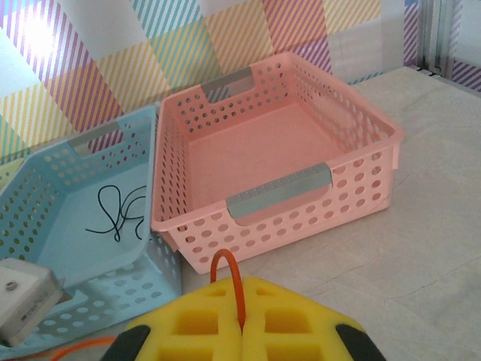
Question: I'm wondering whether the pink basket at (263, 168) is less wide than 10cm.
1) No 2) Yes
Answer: 1

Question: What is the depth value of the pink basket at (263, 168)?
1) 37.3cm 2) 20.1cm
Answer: 1

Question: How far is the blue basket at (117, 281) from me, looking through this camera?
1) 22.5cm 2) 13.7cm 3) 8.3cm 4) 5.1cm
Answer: 1

